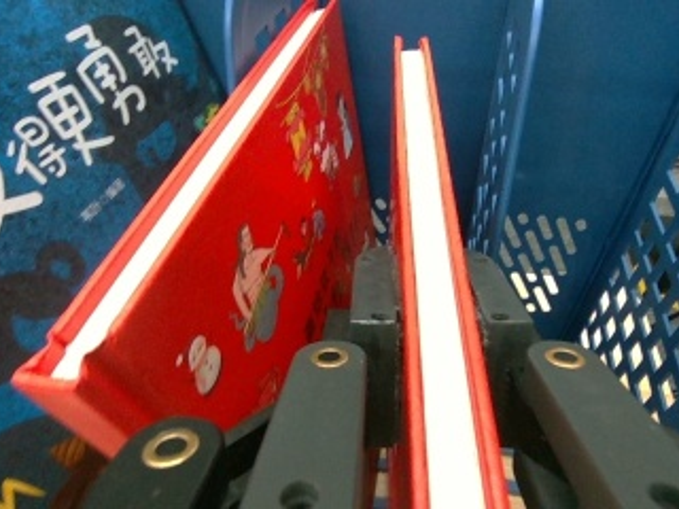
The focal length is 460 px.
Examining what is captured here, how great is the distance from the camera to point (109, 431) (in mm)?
71

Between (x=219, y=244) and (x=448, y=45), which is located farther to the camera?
(x=448, y=45)

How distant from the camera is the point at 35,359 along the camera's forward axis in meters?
0.07

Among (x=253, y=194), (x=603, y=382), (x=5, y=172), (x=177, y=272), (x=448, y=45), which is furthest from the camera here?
(x=448, y=45)

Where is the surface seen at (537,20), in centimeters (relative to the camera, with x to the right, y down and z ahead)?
(5.0, -6.0, 11.2)

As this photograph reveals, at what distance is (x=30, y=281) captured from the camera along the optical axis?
151 mm

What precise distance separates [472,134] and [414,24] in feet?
0.19

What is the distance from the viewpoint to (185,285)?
0.299 feet

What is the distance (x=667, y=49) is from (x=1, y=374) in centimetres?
26.4

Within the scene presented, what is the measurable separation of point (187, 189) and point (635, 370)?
0.21 metres

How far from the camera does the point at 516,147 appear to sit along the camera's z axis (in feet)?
0.41

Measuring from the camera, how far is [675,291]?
176mm

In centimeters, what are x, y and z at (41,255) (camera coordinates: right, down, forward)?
(-9.4, 0.0, 15.4)

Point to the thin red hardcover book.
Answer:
(436, 213)

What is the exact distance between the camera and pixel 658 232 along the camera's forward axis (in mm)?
196

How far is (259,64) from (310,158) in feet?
0.11

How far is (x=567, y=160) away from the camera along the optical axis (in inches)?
8.72

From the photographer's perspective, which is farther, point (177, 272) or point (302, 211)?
point (302, 211)
